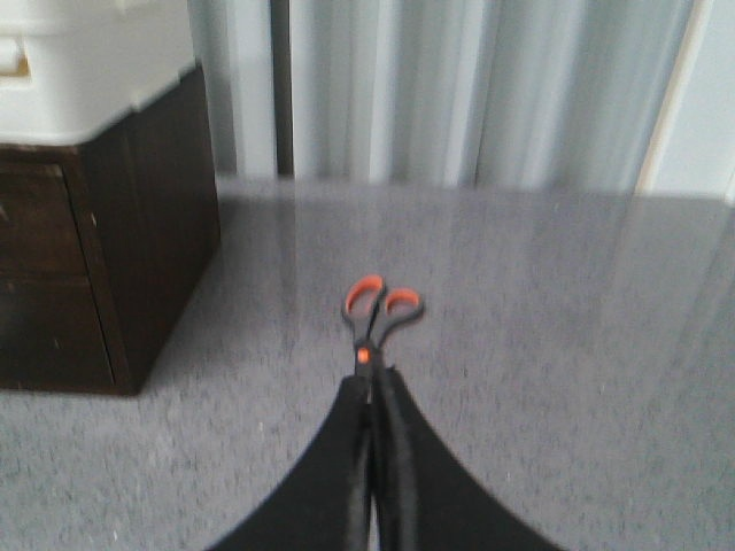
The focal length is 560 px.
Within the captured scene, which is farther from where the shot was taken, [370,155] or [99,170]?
[370,155]

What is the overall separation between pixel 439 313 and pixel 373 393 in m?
0.46

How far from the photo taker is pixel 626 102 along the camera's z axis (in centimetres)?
76.1

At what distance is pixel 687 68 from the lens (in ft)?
2.38

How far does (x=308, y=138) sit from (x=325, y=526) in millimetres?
756

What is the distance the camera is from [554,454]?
418mm

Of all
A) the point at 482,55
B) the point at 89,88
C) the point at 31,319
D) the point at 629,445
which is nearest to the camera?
the point at 89,88

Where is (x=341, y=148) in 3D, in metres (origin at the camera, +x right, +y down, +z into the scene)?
(-0.032, -0.162, 0.807)

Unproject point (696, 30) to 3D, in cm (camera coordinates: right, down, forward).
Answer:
(40.9, -28.5, 70.1)

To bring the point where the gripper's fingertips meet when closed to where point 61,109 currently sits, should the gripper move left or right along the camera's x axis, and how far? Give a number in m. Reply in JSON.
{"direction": "left", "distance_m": 0.176}

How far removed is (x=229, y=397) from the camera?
0.45 metres

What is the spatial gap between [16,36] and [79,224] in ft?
0.36

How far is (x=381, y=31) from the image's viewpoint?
2.332 ft

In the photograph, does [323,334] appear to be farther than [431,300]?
No

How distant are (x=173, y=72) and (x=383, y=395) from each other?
445mm

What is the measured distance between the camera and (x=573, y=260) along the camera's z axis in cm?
65.6

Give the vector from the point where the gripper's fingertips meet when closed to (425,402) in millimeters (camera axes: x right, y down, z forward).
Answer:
(47, 81, 340)

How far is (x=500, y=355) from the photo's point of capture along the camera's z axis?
0.51 m

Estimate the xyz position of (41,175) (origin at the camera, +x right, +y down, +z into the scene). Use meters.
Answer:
(-0.190, -0.051, 0.336)

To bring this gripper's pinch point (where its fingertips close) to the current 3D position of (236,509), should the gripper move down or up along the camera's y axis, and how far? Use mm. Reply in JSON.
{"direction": "down", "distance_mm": 128}

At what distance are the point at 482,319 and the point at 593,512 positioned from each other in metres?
0.21

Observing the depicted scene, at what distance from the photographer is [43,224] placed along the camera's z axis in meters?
0.35

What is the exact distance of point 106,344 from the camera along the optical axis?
40.8 cm

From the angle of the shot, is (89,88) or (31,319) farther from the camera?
(31,319)

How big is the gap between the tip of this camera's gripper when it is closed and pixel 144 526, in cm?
30.7

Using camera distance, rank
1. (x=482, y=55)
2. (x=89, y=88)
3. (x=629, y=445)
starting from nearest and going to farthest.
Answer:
(x=89, y=88)
(x=629, y=445)
(x=482, y=55)

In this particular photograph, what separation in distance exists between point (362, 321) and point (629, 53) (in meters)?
0.51
